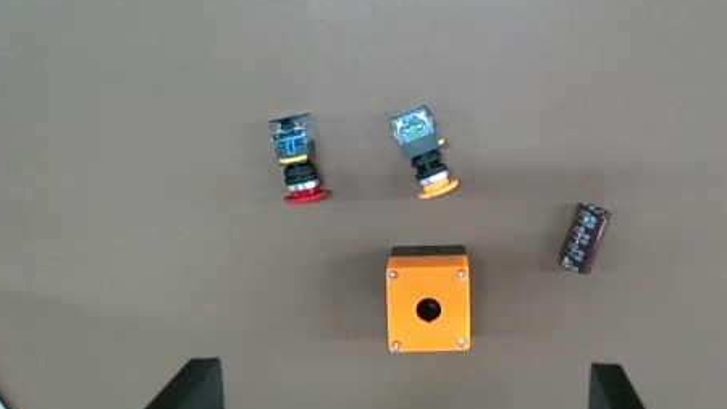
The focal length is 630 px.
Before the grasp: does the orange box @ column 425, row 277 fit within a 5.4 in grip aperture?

yes

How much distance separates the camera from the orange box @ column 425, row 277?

approximately 54.3 cm

